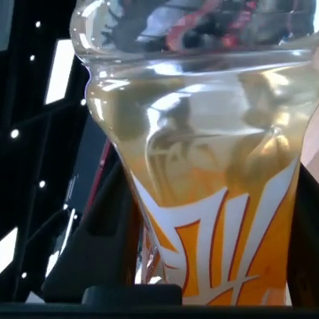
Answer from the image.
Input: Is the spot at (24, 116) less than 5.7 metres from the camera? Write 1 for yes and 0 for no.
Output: 1
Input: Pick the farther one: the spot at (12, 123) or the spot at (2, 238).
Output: the spot at (2, 238)
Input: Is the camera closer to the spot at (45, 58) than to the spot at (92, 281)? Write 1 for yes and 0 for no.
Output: 0
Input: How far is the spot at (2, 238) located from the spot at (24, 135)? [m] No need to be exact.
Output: 1.3 metres
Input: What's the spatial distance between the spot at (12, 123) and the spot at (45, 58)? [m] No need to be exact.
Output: 0.7 metres
